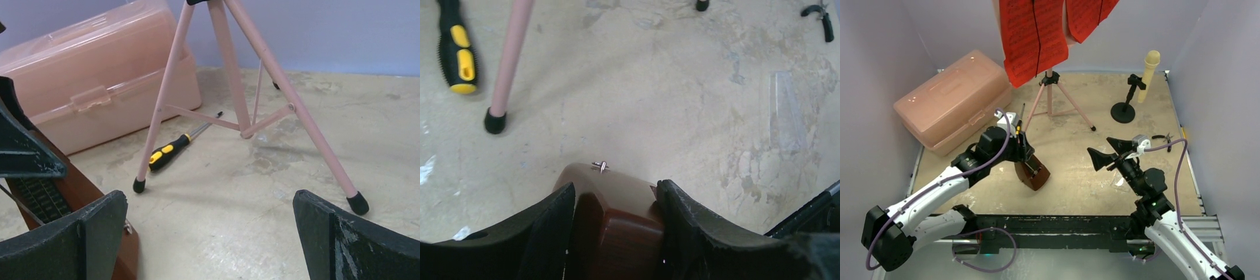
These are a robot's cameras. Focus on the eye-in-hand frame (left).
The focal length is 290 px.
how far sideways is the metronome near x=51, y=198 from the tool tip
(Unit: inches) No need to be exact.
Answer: left 6in
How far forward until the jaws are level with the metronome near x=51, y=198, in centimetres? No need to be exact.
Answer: about 7cm
